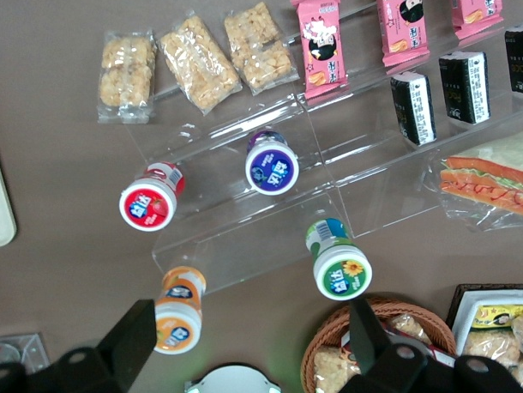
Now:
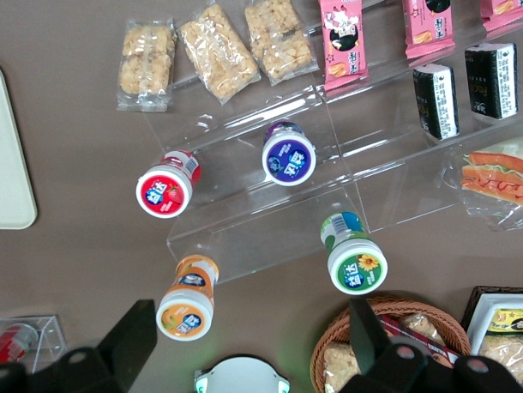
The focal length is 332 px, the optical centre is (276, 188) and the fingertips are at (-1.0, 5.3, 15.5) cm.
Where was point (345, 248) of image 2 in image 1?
[330, 255]
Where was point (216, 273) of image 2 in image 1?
[203, 284]
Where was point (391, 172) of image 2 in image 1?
[373, 177]
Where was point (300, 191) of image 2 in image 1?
[285, 199]
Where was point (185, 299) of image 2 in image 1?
[172, 313]
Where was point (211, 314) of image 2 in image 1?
[199, 326]
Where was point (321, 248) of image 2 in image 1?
[306, 254]
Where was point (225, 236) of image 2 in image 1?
[211, 246]
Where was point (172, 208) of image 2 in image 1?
[157, 220]
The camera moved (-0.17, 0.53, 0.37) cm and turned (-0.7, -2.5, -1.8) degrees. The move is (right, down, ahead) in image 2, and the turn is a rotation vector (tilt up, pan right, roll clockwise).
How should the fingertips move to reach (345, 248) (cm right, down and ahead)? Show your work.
Same point in image 1: (330, 255)
Lens distortion: small
Corrected for the turn = (330, 255) rotated by (0.7, 2.5, 1.8) degrees = (343, 253)
Shift in y = 253 - 248 = 5 px, too small to triangulate
Depth by eye ≈ 31.1 cm
Right of the camera = (x - centre x) × depth / focal length = (345 - 276) × 31.1 / 332 = 6.5 cm
Down from the camera = (y - centre y) × depth / focal length = (248 - 188) × 31.1 / 332 = 5.6 cm
Offset = (right, down, depth) - fingertips = (6.5, 5.6, 31.1) - (-1.0, 5.3, 15.5) = (7.5, 0.3, 15.6) cm
Between the fingers? no
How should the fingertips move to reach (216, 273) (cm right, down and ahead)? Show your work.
Same point in image 1: (203, 284)
Lens distortion: small
Corrected for the turn = (203, 284) rotated by (0.7, 2.5, 1.8) degrees = (215, 277)
Shift in y = 277 - 273 = 4 px, too small to triangulate
Depth by eye ≈ 39.9 cm
Right of the camera = (x - centre x) × depth / focal length = (216 - 276) × 39.9 / 332 = -7.2 cm
Down from the camera = (y - centre y) × depth / focal length = (273 - 188) × 39.9 / 332 = 10.2 cm
Offset = (right, down, depth) - fingertips = (-7.2, 10.2, 39.9) - (-1.0, 5.3, 15.5) = (-6.2, 4.9, 24.4) cm
Between the fingers? no
